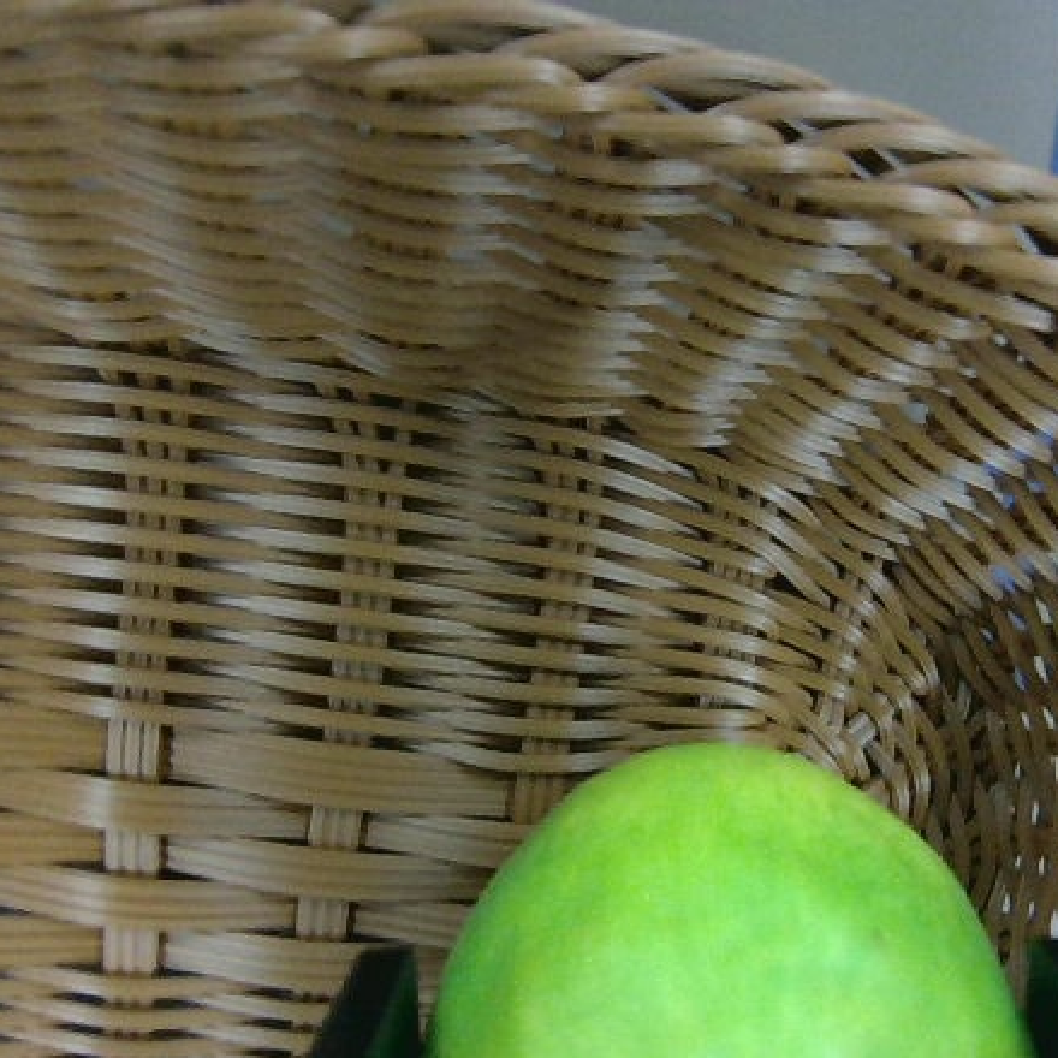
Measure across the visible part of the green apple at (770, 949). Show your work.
Real size: about 7.4 cm
Edges: (455, 949), (991, 949)
Size in the image = 991 - 455 = 536 px
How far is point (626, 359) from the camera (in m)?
0.179
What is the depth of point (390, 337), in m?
0.175
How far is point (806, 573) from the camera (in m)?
0.203
